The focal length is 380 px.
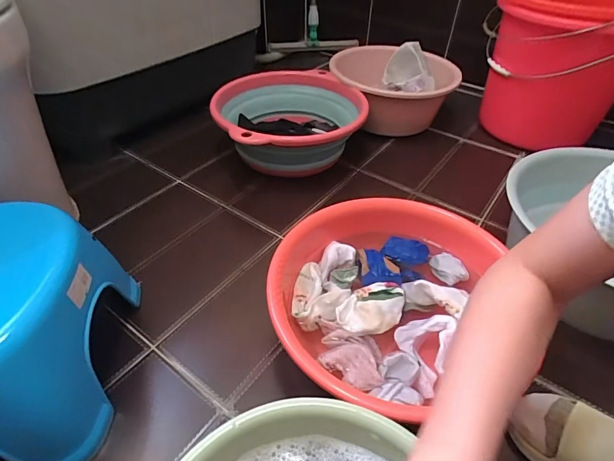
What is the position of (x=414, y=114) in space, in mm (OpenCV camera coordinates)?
(274, -293, 978)

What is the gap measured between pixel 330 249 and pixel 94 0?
0.98 meters

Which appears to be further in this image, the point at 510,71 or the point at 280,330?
the point at 510,71

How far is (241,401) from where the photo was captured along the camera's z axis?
0.53 metres

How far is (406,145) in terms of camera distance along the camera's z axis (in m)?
1.03

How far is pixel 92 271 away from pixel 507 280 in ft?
1.64

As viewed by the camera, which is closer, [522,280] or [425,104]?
[522,280]

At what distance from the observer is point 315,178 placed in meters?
0.91

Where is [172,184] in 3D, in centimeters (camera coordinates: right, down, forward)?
(-30.6, -10.4, 87.3)

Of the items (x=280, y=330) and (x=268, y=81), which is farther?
(x=268, y=81)

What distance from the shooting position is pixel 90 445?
0.47m

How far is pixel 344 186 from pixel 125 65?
0.93 meters

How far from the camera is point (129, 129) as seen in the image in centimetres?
98.0

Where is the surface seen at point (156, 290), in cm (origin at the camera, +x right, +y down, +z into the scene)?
(-31.7, 12.7, 81.1)

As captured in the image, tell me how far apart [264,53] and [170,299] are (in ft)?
3.10

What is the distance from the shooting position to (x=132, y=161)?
3.025ft

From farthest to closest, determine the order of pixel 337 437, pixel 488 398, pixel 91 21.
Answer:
pixel 91 21
pixel 337 437
pixel 488 398

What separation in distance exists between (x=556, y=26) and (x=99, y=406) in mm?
1035

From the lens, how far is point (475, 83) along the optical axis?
1187 millimetres

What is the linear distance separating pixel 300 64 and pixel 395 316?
47.57 inches

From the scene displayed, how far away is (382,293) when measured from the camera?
570 millimetres

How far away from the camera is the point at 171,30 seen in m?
1.11

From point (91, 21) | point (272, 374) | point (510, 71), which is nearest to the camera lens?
point (272, 374)
